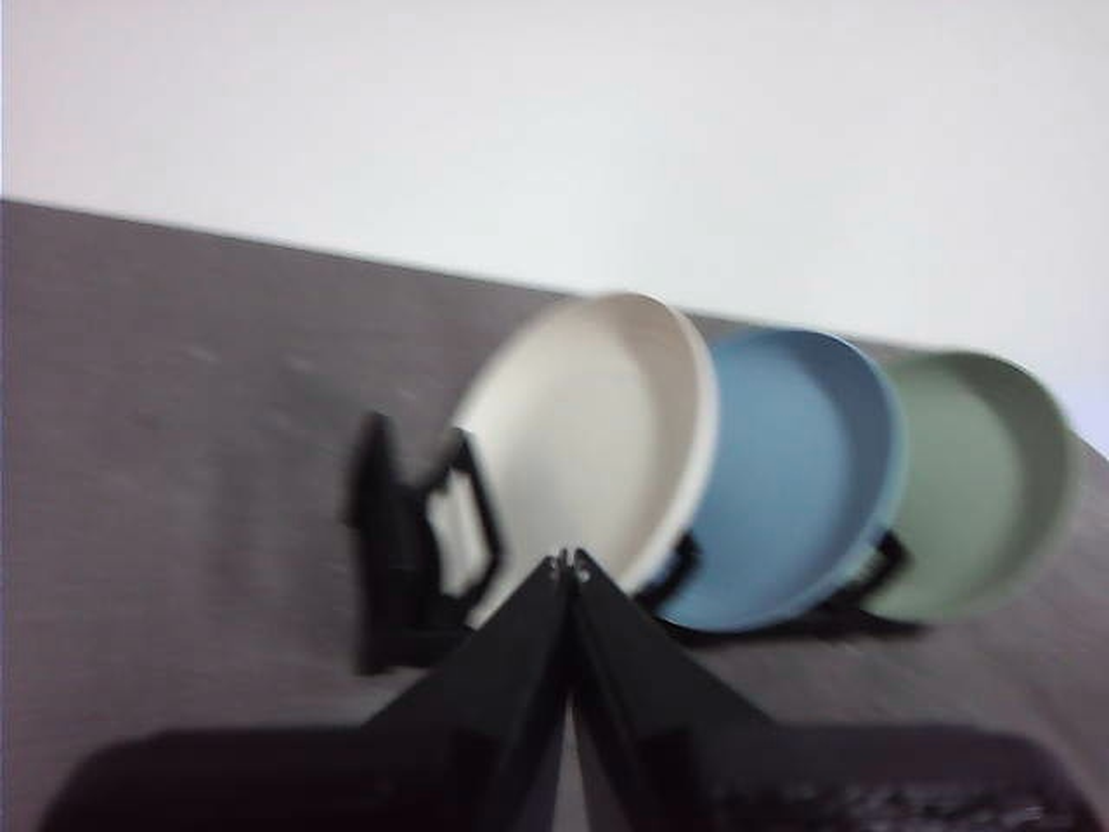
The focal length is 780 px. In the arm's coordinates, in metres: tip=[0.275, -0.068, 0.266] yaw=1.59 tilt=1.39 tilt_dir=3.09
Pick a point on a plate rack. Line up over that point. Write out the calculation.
Plate rack: pixel (408, 555)
Going straight down, the gripper lands: below the picture
Error right in the picture ≈ -0.020 m
Error up in the picture ≈ 0.187 m
Picture right, in the arm's axes = (cos(yaw), sin(yaw)) = (cos(1.59), sin(1.59)) = (-0.019, 1.000)
Picture up, in the arm's axes = (-sin(yaw), cos(yaw)) = (-1.000, -0.019)
Move = error right * picture right + error up * picture up = -0.020 * (-0.019, 1.000) + 0.187 * (-1.000, -0.019) = (-0.187, -0.024) m
Goal = tip + move = (0.275, -0.068) + (-0.187, -0.024) = (0.088, -0.092) m
Length of the move = sqrt((-0.187)^2 + (-0.024)^2) = 0.189 m
Already lined up (within 0.02 m)? 0.189 >= 0.02, so no
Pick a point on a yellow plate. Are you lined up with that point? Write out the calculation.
Yellow plate: pixel (591, 441)
Going straight down, the gripper lands: below the picture
Error right in the picture ≈ 0.062 m
Error up in the picture ≈ 0.282 m
Picture right, in the arm's axes = (cos(yaw), sin(yaw)) = (cos(1.59), sin(1.59)) = (-0.019, 1.000)
Picture up, in the arm's axes = (-sin(yaw), cos(yaw)) = (-1.000, -0.019)
Move = error right * picture right + error up * picture up = 0.062 * (-0.019, 1.000) + 0.282 * (-1.000, -0.019) = (-0.283, 0.057) m
Goal = tip + move = (0.275, -0.068) + (-0.283, 0.057) = (-0.008, -0.011) m
Length of the move = sqrt((-0.283)^2 + 0.057^2) = 0.289 m
Lined up (within 0.02 m)? 0.289 >= 0.02, so no
